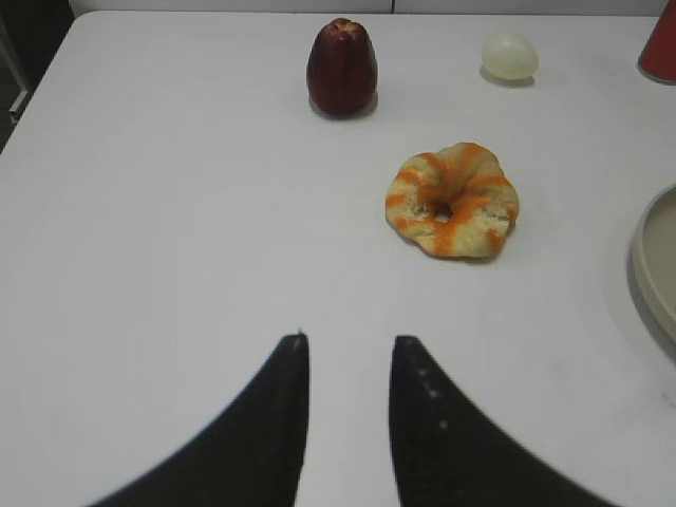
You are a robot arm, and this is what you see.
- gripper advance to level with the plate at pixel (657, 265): 248 mm
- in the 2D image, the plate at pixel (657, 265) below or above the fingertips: above
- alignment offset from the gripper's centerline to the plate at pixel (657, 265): right 226 mm, down 80 mm
